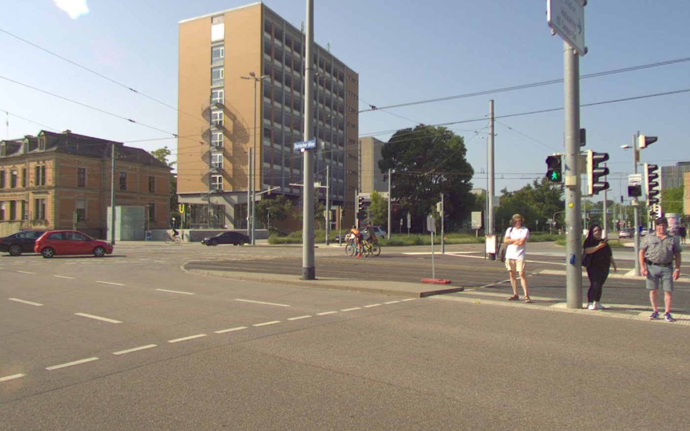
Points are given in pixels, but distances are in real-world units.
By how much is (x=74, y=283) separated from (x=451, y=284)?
10.6m

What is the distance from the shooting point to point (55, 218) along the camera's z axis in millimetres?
59490

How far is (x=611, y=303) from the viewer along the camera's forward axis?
10.8m

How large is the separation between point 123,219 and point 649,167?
55684 mm

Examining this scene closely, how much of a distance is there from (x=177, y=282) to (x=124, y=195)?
60927 mm

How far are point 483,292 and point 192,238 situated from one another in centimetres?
5046

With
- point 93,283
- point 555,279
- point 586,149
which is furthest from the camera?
point 555,279

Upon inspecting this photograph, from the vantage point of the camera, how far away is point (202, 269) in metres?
19.5

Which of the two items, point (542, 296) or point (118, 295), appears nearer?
point (118, 295)

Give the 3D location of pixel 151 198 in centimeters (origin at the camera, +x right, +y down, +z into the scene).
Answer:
(-2976, -251, 7408)

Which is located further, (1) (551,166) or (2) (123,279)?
(2) (123,279)

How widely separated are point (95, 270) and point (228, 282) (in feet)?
26.1

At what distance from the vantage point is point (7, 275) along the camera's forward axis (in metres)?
15.9

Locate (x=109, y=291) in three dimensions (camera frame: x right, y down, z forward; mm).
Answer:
(-5608, 1757, 11412)

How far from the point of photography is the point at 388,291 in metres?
11.4

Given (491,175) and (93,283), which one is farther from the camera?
(491,175)

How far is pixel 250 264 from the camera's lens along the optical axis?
2287cm

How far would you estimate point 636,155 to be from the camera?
17.2m

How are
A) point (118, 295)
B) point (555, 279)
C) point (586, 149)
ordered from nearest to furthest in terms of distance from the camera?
1. point (586, 149)
2. point (118, 295)
3. point (555, 279)

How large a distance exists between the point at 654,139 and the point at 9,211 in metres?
73.3

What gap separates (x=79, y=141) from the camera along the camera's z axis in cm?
6584

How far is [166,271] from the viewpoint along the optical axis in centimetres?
1840

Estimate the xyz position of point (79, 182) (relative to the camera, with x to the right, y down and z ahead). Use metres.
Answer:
(-35.06, -4.31, 62.97)
